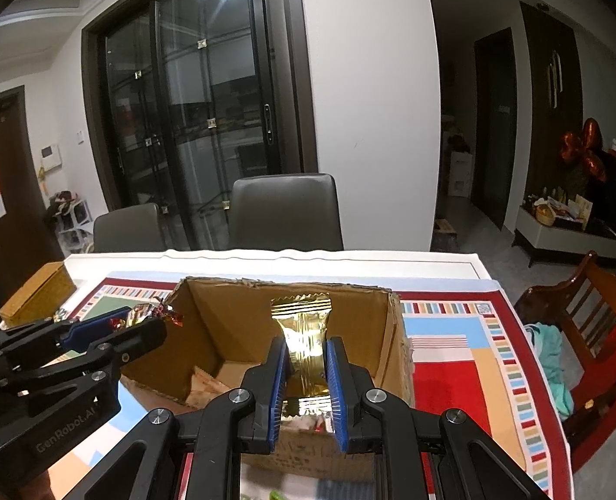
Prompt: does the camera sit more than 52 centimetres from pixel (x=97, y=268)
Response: Yes

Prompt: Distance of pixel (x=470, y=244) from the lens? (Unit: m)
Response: I'd estimate 1.978 metres.

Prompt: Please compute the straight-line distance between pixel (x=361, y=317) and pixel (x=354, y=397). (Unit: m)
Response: They're about 0.187 metres apart.

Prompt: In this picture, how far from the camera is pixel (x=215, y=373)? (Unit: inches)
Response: That's 12.6 inches.

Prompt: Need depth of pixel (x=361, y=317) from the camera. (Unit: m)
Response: Close to 0.256 metres.

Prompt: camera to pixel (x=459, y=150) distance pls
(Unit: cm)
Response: 280.4 centimetres from the camera.

